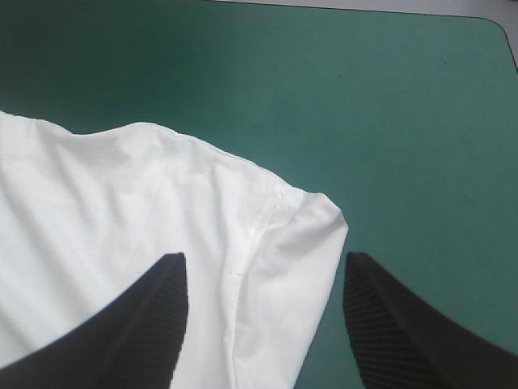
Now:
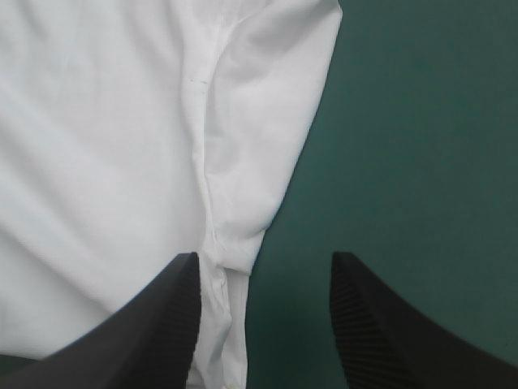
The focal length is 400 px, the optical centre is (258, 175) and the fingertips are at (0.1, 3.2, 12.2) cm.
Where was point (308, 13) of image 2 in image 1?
[322, 229]
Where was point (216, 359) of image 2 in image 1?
out of view
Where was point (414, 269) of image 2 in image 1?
out of view
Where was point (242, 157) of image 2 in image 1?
[264, 343]
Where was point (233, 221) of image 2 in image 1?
out of view
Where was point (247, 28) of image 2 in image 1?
[276, 239]
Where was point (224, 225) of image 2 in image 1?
out of view
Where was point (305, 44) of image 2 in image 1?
[319, 250]
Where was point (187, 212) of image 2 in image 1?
[214, 388]
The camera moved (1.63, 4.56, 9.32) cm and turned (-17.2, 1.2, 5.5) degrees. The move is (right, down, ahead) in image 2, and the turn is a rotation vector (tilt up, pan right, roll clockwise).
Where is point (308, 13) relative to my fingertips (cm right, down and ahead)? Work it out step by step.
In image 1: (322, 229)
Lens distortion: small
Without the rotation = (322, 229) rotated by (17.2, -1.2, -5.5) degrees = (313, 102)
Parallax in y = 102 - 13 = 89 px
Pixels from centre = 102 - 175 = -73 px
Depth = (focal length * move down - pixels from centre * move ahead) / parallax = (400 * 4.56 - (-73) * 9.32) / 89 = (1824 - (-680.36)) / 89 = 2504.36 / 89 = 28.1 cm
Right of the camera = (x - centre x) * depth / focal length = (308 - 258) * 28.1 / 400 = 3.5 cm
Down from the camera = (y - centre y) * depth / focal length = (13 - 175) * 28.1 / 400 = -11.4 cm
Offset = (right, down, depth) - fingertips = (3.5, -11.4, 28.1) - (0.1, 3.2, 12.2) = (3.4, -14.6, 15.9) cm
If I closed now, would that point be between the fingertips? no
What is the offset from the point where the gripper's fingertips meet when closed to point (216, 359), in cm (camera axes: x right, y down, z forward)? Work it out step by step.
In image 1: out of view, so can't triangulate
Depth by eye ~ 21.4 cm
Right of the camera ~ -2.2 cm
Down from the camera ~ 9.7 cm
Offset = (right, down, depth) - fingertips = (-2.2, 9.7, 21.4) - (0.1, 3.2, 12.2) = (-2.3, 6.5, 9.2) cm
If I closed now, would that point be between the fingertips? no
